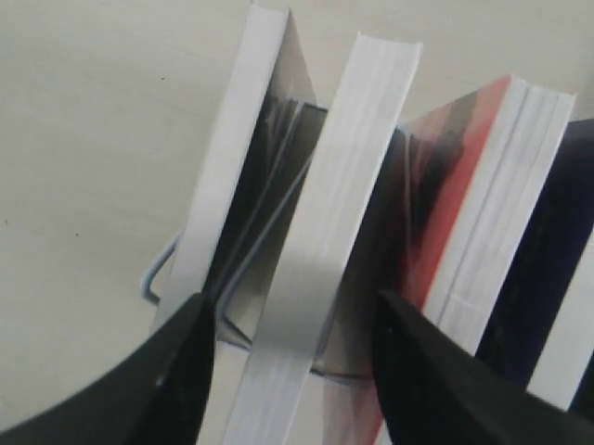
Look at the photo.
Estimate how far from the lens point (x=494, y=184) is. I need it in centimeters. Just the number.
11

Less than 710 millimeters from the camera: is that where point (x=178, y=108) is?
yes

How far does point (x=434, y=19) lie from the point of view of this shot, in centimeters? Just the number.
31

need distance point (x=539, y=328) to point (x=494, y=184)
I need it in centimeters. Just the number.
4

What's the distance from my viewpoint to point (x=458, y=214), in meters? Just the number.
0.11

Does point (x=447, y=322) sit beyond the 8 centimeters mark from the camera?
yes

